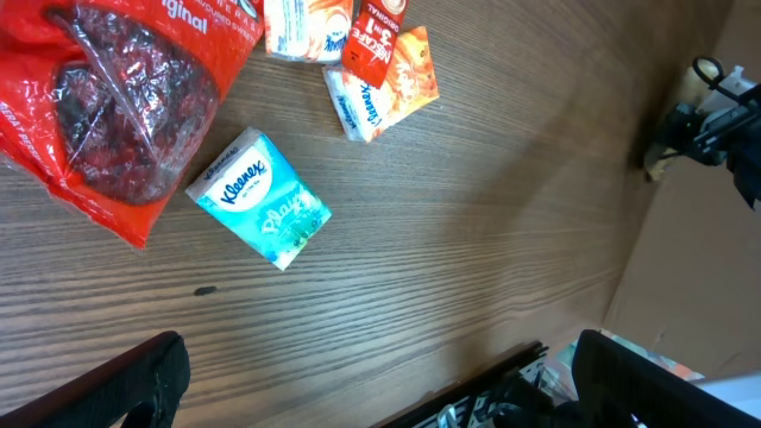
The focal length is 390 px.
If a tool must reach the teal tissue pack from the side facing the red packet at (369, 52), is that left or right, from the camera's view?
right

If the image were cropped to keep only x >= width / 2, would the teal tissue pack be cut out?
yes

